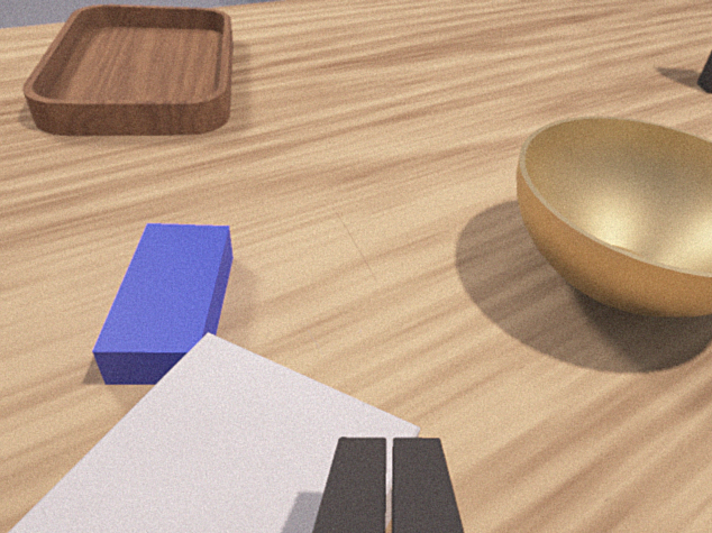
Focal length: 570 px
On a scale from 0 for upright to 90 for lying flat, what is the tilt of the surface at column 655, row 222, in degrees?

49

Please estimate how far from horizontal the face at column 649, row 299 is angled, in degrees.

68

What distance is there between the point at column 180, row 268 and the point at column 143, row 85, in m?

0.175

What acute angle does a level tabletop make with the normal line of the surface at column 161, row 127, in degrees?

0

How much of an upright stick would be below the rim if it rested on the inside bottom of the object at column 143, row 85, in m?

0.013

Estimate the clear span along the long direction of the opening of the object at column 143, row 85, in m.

0.136

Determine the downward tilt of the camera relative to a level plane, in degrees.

41

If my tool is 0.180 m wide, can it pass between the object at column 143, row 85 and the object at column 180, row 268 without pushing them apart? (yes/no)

no

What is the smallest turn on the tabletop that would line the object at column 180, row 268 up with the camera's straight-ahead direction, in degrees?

3

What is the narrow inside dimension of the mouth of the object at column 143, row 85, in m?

0.088

